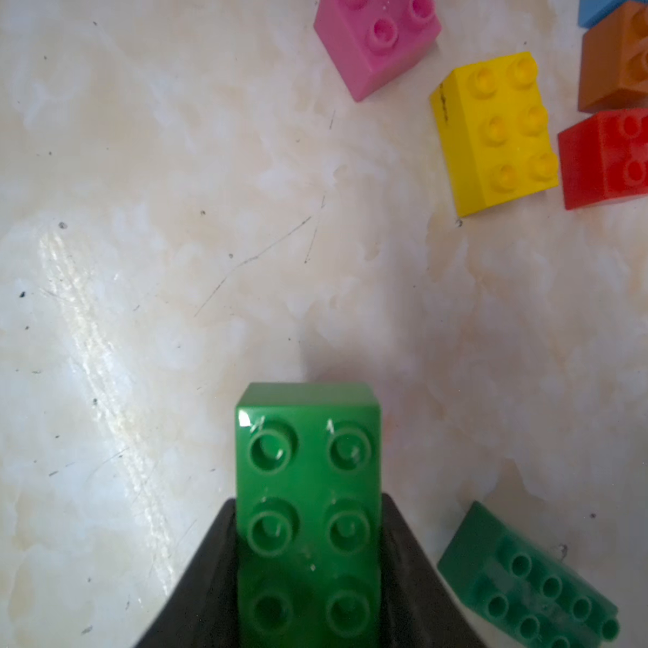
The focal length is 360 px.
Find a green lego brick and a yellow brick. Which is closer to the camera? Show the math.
Green lego brick: at (306, 428), depth ≈ 7.6 cm
Yellow brick: at (490, 113), depth ≈ 13.4 cm
Comparison: 7.6 < 13.4
Answer: green lego brick
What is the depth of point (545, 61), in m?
0.16
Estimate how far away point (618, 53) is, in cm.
14.3
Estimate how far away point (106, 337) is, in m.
0.13
